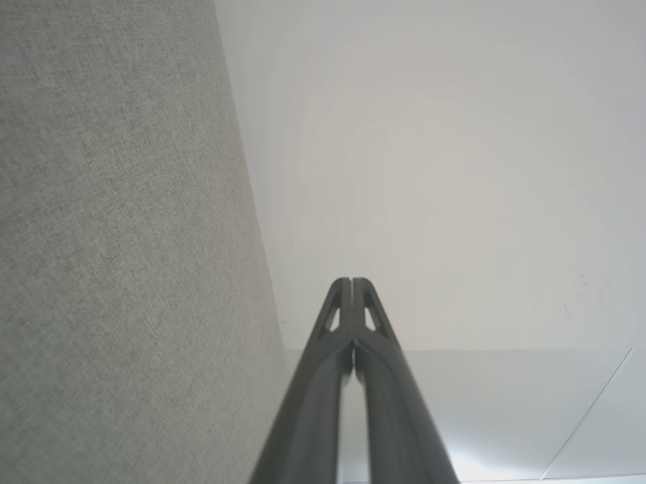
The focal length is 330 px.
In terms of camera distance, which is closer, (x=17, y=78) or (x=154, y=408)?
(x=17, y=78)

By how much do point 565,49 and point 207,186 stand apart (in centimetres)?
47.4

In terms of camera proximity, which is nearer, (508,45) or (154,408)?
(154,408)

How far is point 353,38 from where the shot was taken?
445 mm

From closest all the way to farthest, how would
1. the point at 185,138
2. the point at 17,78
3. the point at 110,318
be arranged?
the point at 17,78
the point at 110,318
the point at 185,138

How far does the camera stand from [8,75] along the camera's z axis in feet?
0.437

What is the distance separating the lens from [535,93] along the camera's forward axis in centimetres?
42.6

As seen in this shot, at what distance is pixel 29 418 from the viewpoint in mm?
148

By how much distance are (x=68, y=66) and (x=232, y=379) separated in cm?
28.5

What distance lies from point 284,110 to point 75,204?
0.400 metres

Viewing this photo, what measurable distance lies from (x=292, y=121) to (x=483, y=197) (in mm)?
335

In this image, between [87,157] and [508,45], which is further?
[508,45]

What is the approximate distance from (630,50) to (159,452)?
2.178 ft

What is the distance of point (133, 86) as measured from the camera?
20.2 cm

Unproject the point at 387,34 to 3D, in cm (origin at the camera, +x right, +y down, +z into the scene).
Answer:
(8.8, -28.5, 43.5)

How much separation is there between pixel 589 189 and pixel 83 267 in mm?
622

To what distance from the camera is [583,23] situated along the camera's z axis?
370 mm

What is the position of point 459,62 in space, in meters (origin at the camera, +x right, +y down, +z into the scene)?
(0.190, -0.251, 0.436)

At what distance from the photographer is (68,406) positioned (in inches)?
6.53

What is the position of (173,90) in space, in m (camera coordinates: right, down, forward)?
(-0.107, -0.110, 0.245)

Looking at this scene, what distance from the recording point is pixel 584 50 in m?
0.384

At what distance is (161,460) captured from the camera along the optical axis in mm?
234

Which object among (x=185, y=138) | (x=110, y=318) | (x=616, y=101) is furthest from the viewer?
(x=616, y=101)
